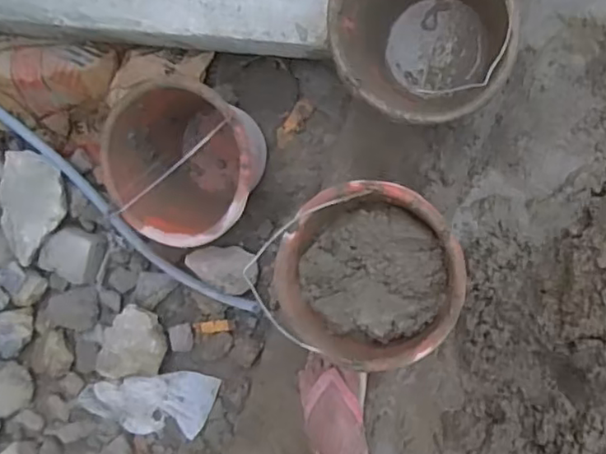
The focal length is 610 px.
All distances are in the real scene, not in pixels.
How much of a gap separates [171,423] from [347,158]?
542 millimetres

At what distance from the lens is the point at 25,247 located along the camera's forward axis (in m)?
1.061

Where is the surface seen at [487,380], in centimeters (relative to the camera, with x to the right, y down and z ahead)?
(28.5, 23.5, 91.9)

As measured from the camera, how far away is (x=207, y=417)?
105.4cm

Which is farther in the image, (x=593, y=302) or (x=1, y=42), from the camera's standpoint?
(x=1, y=42)

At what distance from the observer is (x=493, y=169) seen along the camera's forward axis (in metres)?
0.955

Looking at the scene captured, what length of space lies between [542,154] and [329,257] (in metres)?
0.405

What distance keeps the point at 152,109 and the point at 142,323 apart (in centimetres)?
34.6

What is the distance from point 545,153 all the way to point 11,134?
0.909 m

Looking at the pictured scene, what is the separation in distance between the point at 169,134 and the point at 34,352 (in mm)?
459

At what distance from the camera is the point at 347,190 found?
76.4cm

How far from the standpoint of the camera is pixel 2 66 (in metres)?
1.062

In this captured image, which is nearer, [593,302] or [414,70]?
[593,302]

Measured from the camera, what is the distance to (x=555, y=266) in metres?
0.539

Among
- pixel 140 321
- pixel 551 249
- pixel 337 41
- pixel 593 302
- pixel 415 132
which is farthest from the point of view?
pixel 140 321

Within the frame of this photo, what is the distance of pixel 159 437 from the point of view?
1.075 meters

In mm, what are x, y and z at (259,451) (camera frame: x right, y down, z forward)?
(-63, 354, 987)

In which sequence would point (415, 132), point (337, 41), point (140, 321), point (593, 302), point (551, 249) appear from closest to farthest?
point (593, 302) → point (551, 249) → point (337, 41) → point (415, 132) → point (140, 321)

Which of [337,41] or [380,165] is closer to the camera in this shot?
[337,41]

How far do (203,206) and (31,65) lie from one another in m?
0.369

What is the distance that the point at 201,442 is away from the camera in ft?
3.476

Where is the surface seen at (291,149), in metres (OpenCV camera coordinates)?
(-0.015, -0.127, 0.992)

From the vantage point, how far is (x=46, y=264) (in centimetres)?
108.4
